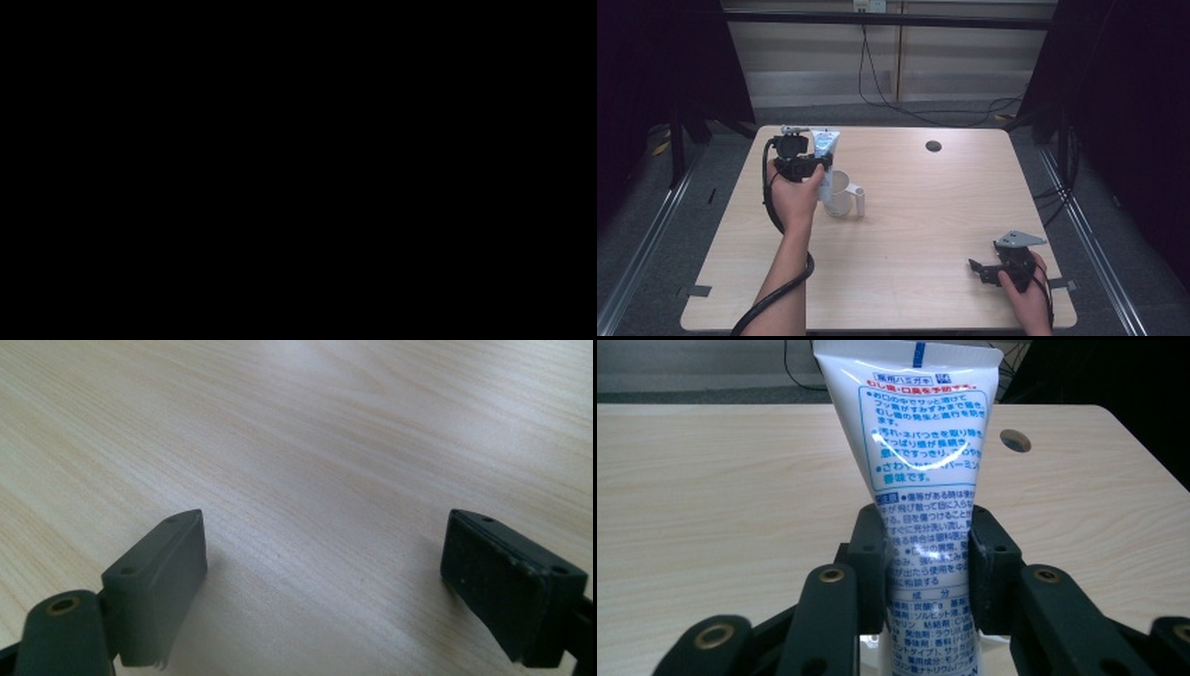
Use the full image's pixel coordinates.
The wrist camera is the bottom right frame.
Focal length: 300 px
Which is at less depth: the spot at (699, 534) or the spot at (836, 586)? Use a full sentence.
In the depth comparison of the spot at (699, 534) and the spot at (836, 586), the closer one is the spot at (836, 586).
What's the camera depth reading for the tube at (926, 480)? Use a full sentence.
The z-distance from the camera to the tube at (926, 480) is 8.8 centimetres.
Looking at this photo, what's the depth of the spot at (955, 485)? Use a full sentence.
Relative to the camera, the spot at (955, 485) sits at a depth of 8.8 centimetres.
